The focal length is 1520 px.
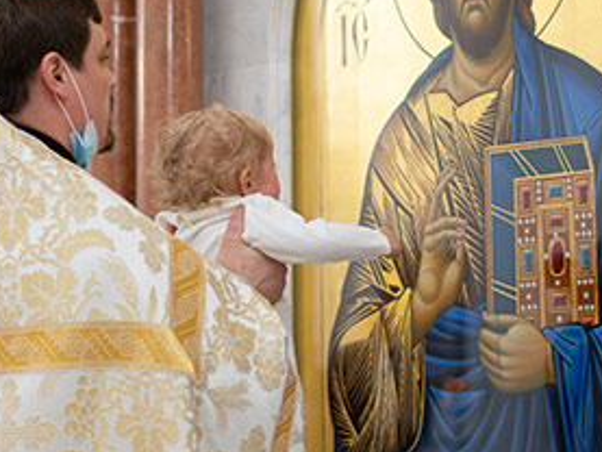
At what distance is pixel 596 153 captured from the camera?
3.47 metres

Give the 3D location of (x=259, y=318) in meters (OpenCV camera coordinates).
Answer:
(-0.05, 0.12, 1.98)

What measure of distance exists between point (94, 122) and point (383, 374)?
211 centimetres

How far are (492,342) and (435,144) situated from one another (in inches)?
20.5

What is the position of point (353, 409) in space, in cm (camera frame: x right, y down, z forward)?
(14, 49, 406)

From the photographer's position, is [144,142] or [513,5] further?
[144,142]

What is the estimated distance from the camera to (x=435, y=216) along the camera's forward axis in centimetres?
384

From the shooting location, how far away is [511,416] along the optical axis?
3.67 m

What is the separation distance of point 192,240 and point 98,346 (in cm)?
120

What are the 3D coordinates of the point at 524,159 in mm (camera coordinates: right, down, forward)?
(529, -157, 3636)

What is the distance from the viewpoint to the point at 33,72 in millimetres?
1993

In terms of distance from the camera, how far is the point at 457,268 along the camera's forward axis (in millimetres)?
3782

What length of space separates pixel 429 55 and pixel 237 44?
2.43ft

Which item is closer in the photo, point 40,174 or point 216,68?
point 40,174

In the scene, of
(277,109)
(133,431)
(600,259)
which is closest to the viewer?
(133,431)

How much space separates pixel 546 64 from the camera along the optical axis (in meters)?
3.60

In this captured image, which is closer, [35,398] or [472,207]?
[35,398]

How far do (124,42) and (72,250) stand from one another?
2862 mm

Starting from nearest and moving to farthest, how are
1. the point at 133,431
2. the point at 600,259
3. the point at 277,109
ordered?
the point at 133,431
the point at 600,259
the point at 277,109

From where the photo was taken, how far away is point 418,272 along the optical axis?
12.7ft

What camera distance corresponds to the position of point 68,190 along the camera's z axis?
1.90m

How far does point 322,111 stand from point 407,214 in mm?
444

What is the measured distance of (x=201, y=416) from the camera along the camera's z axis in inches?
77.4
